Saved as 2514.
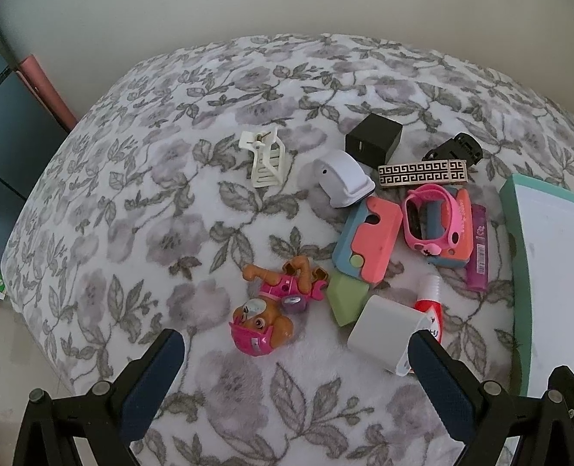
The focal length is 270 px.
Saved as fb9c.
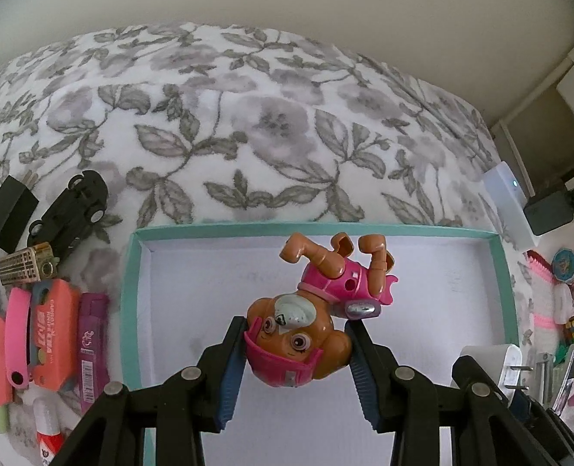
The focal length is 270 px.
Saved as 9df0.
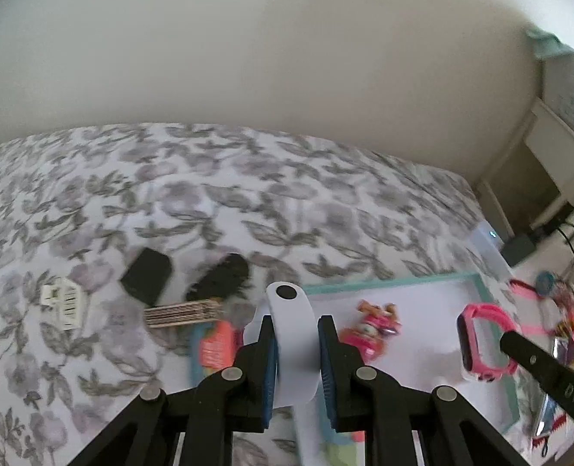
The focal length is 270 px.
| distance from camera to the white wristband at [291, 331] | 0.105 metres |
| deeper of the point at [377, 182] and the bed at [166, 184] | the point at [377, 182] |
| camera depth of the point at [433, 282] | 0.295 metres |
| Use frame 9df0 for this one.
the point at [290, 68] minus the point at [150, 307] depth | 0.163 metres |
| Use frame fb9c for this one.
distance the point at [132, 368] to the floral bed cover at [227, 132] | 0.176 metres |
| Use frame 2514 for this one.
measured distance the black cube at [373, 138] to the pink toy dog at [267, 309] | 0.173 metres |
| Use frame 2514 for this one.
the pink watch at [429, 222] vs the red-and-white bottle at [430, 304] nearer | the red-and-white bottle |
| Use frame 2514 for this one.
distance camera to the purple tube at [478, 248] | 0.177 metres |
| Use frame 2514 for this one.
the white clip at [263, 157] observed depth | 0.230 metres |
